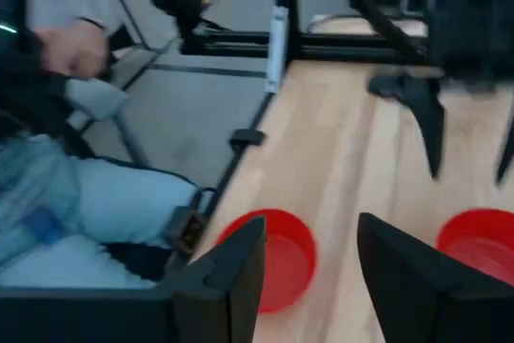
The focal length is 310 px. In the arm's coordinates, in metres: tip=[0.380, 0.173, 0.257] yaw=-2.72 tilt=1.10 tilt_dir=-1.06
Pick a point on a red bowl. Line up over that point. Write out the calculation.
Red bowl: at (490, 238)
Spot straight below the gripper: below the image
Error right in the image ≈ 0.181 m
Error up in the image ≈ 0.112 m
Image right, in the arm's axes = (cos(yaw), sin(yaw)) = (cos(-2.72), sin(-2.72)) = (-0.912, -0.409)
Image up, in the arm's axes = (-sin(yaw), cos(yaw)) = (0.409, -0.912)
Move = error right × image right + error up × image up = 0.181 × (-0.912, -0.409) + 0.112 × (0.409, -0.912) = (-0.119, -0.176) m
Target = tip + move = (0.380, 0.173) + (-0.119, -0.176) = (0.261, -0.003) m
Distance to move = √((-0.119)² + (-0.176)²) = 0.212 m
Already lined up (within 0.02 m)? 0.212 ≥ 0.02, so no
